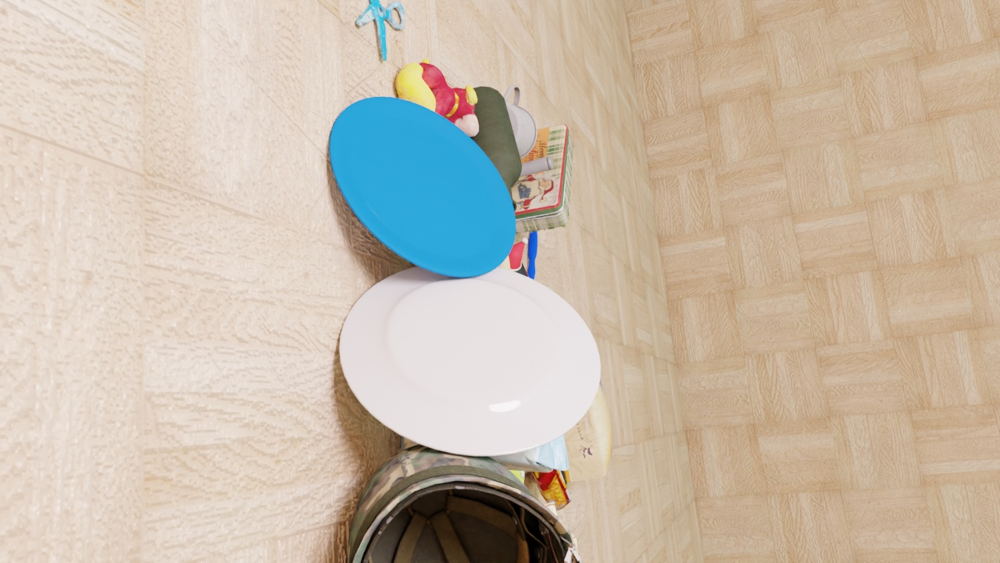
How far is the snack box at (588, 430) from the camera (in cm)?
118.7
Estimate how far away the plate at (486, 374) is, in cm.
66.3
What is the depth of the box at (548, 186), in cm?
113.3
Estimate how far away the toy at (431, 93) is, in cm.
88.9
